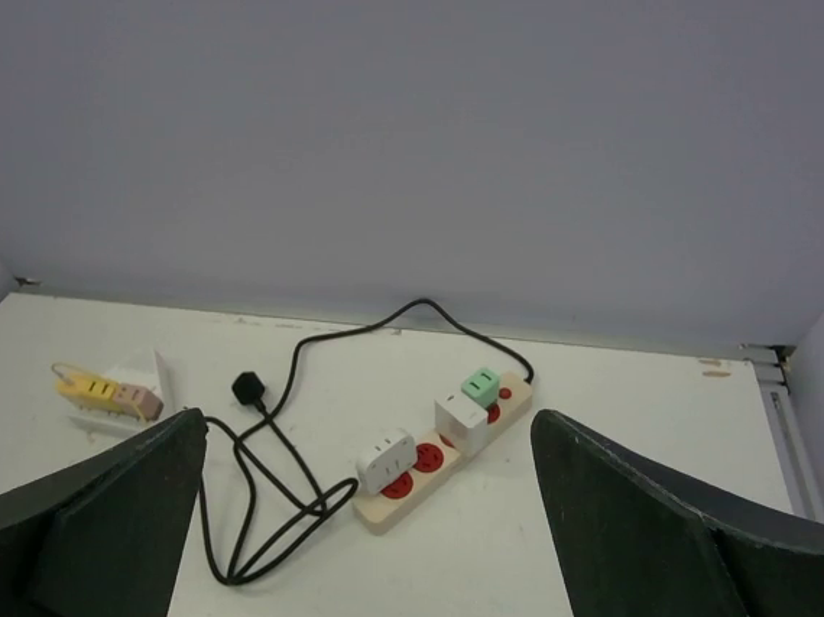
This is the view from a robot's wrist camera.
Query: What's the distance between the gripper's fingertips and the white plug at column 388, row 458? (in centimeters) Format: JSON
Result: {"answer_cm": 42.4}
